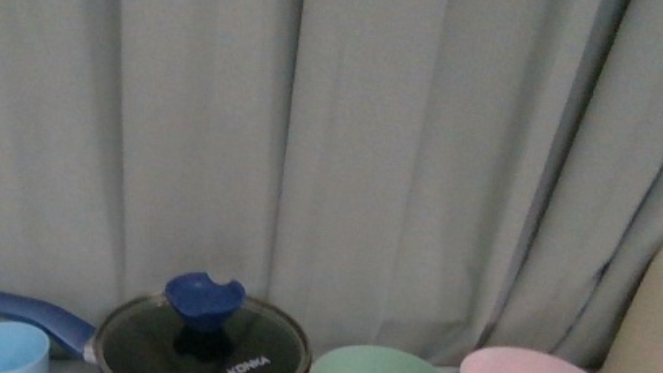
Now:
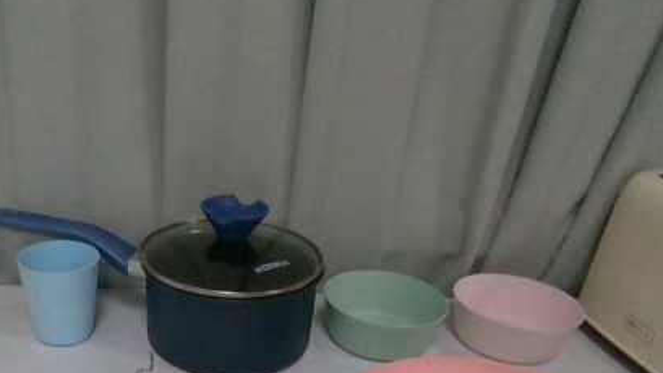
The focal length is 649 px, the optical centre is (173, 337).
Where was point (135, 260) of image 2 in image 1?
[91, 347]
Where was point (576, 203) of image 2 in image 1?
[600, 270]
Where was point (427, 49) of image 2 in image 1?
[431, 103]
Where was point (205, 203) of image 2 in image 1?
[171, 285]
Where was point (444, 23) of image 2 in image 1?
[453, 74]
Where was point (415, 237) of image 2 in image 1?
[416, 306]
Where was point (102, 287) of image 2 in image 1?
[58, 362]
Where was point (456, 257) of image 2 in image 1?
[463, 325]
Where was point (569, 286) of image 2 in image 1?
[589, 357]
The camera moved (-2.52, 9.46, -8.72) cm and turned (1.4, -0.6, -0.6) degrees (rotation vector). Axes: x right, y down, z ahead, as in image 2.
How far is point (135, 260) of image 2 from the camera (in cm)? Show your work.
In image 1: (91, 347)
Lens distortion: small
With the camera's turn undone = (91, 347) rotated by (-1.4, 0.6, 0.6) degrees = (98, 362)
Parallax in y = 362 − 260 = 102 px
Pixels from centre = 362 − 337 = 25 px
Depth = (focal length × move down − pixels from centre × move ahead) / parallax = (649 × 9.46 − 25 × (-8.72)) / 102 = (6139.54 − (-218)) / 102 = 6357.54 / 102 = 62.3 cm
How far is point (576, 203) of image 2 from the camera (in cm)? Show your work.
In image 1: (600, 270)
Lens distortion: small
With the camera's turn undone = (600, 270) rotated by (-1.4, 0.6, 0.6) degrees = (609, 290)
Parallax in y = 290 − 203 = 87 px
Pixels from centre = 290 − 337 = -47 px
Depth = (focal length × move down − pixels from centre × move ahead) / parallax = (649 × 9.46 − (-47) × (-8.72)) / 87 = (6139.54 − 409.84) / 87 = 5729.7 / 87 = 65.9 cm
